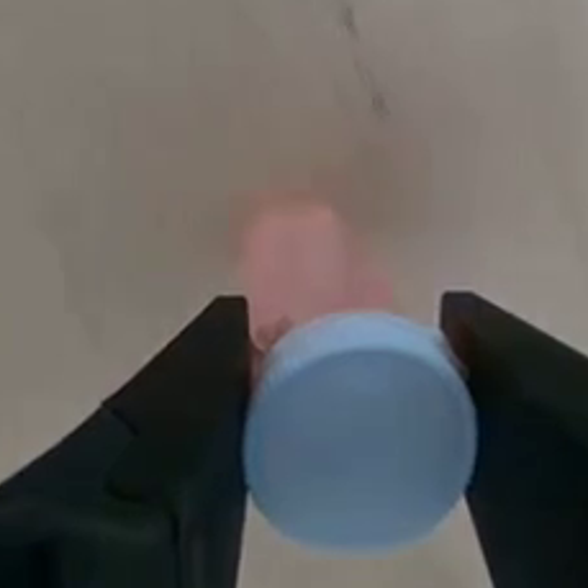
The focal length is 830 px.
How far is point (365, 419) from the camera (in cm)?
8.7
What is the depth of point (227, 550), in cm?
8.4
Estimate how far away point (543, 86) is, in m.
0.151
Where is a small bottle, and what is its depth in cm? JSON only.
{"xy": [358, 445], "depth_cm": 8.7}
